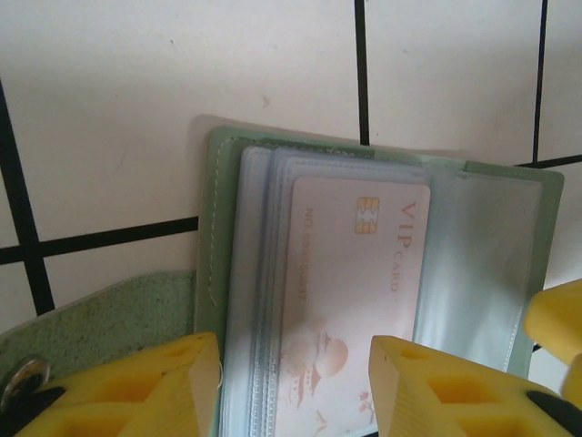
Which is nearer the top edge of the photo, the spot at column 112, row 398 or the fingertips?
The fingertips

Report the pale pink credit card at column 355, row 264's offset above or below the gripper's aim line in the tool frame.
Up: 9 millimetres

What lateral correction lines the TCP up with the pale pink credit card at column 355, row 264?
Right: 19 millimetres

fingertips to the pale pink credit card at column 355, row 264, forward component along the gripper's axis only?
28 millimetres

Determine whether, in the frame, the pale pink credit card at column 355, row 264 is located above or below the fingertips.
Above

